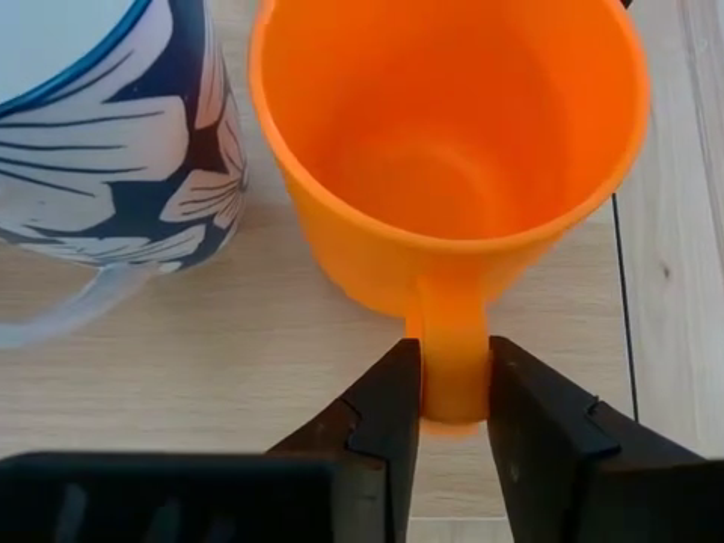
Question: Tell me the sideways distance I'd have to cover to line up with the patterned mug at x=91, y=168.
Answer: 2.9 in left

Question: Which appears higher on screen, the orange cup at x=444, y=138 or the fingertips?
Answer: the orange cup at x=444, y=138

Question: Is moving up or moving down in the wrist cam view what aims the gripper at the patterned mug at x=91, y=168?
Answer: up

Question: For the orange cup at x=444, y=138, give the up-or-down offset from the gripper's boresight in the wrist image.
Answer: 1.7 in up

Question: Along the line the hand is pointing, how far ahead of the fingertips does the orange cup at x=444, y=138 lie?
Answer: 3.6 in

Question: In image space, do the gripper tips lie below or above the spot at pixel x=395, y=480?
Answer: above

